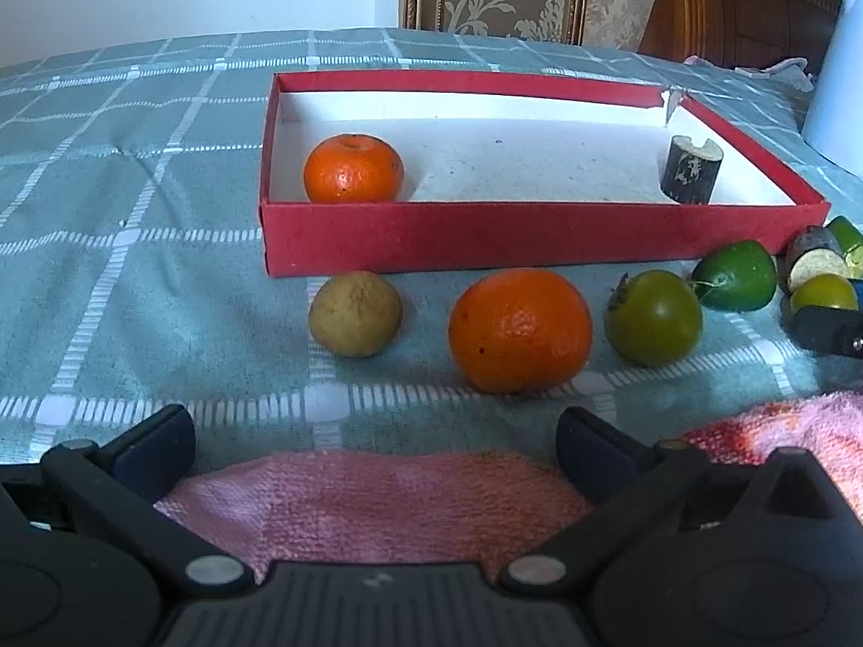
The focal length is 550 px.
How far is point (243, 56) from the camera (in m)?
0.526
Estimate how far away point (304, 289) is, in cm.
21.2
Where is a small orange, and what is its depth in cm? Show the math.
Pixel: (520, 326)
Edges: (514, 269), (526, 391)
Size in pixels = √((526 - 514)² + (391 - 269)²) = 123 px
Actual size ≈ 3.6 cm
Depth = focal length × actual size / size in pixels = 550 × 3.6 / 123 = 16.1 cm
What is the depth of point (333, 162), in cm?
23.3
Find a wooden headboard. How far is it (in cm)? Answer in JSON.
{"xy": [737, 1], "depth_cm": 101.3}
